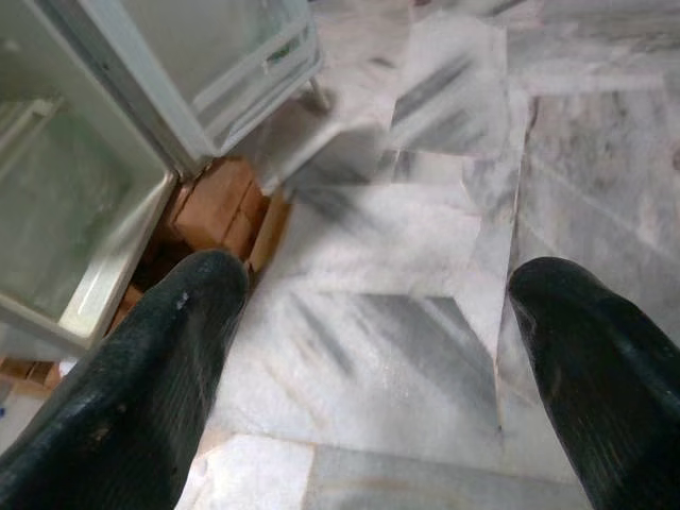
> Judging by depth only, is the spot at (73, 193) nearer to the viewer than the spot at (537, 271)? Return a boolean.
false
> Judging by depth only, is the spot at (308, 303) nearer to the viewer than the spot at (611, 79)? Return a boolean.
true
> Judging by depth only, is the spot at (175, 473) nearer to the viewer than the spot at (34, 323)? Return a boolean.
true
